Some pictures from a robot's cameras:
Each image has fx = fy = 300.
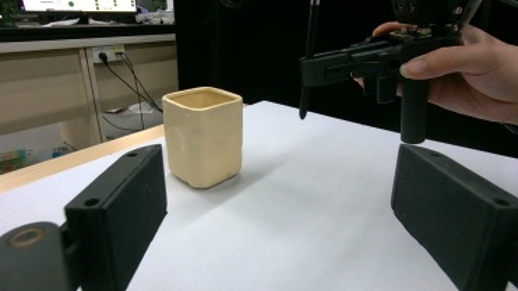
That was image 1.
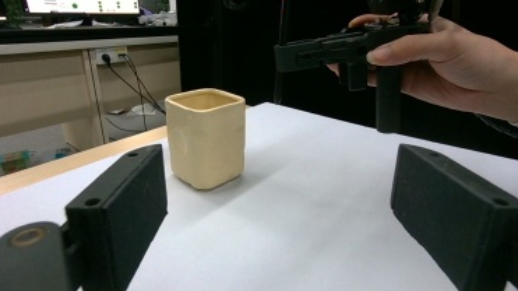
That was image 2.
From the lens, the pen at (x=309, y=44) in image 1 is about 267 millimeters away.
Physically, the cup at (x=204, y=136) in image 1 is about 138 millimeters in length.
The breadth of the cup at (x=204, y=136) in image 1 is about 97 millimeters.
